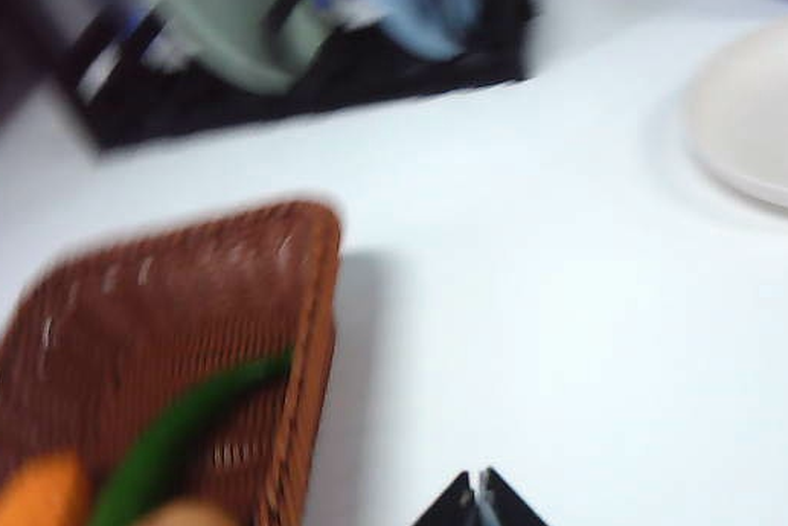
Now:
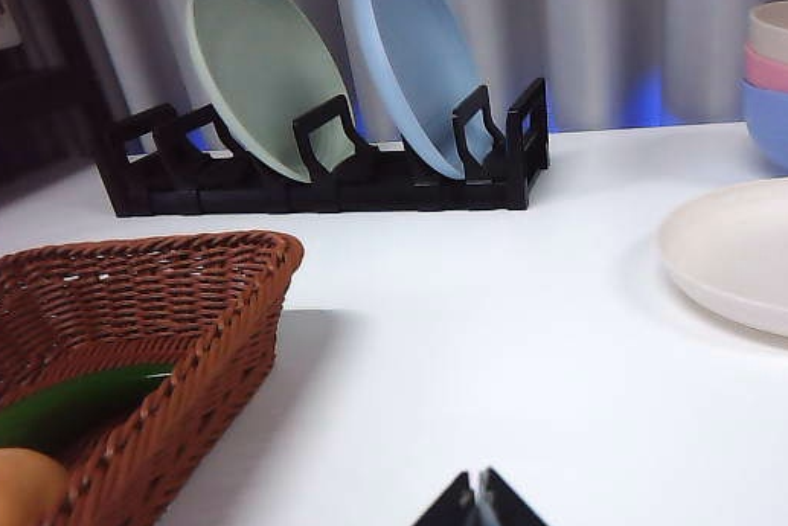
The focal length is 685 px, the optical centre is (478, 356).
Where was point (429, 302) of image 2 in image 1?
[462, 222]
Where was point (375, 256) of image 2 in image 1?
[388, 169]
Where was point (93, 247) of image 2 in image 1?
[126, 246]
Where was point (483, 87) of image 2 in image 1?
out of view
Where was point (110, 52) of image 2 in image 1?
out of view
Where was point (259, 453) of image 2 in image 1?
[362, 429]
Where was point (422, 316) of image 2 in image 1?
[461, 241]
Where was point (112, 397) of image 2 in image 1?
[214, 407]
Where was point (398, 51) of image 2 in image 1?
out of view
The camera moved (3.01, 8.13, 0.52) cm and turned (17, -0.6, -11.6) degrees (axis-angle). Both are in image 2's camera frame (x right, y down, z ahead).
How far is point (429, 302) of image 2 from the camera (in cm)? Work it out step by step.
In image 1: (462, 222)
Lens distortion: small
With the camera's turn undone = (462, 222) rotated by (-17, 0.6, 11.6) degrees = (476, 426)
Shift in y = 426 - 302 = 124 px
Pixels from centre = 426 - 356 = 70 px
Depth = (focal length × move down - pixels from centre × move ahead) / shift = (685 × 8.13 - 70 × 0.52) / 124 = (5569.05 - 36.4) / 124 = 5532.65 / 124 = 44.6 cm
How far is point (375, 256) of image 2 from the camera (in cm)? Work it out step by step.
In image 1: (388, 169)
Lens distortion: small
With the camera's turn undone = (388, 169) rotated by (-17, 0.6, 11.6) degrees = (416, 363)
Shift in y = 363 - 256 = 107 px
Pixels from centre = 363 - 356 = 7 px
Depth = (focal length × move down - pixels from centre × move ahead) / shift = (685 × 8.13 - 7 × 0.52) / 107 = (5569.05 - 3.64) / 107 = 5565.41 / 107 = 52.0 cm
